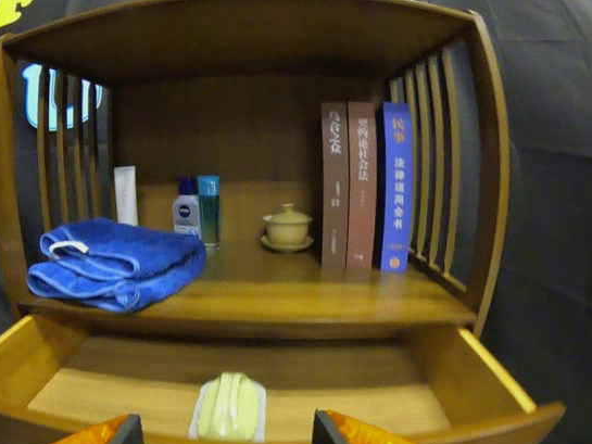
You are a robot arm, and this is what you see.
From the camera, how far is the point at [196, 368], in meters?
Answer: I'd estimate 0.399 m.
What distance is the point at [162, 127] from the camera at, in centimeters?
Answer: 64.6 cm or so.
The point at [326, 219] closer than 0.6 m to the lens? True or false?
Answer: true
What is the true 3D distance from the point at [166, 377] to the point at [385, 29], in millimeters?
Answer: I'd say 579 mm.
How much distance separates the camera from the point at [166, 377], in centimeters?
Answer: About 37.5 cm from the camera.
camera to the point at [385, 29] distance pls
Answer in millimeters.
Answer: Roughly 389 mm.
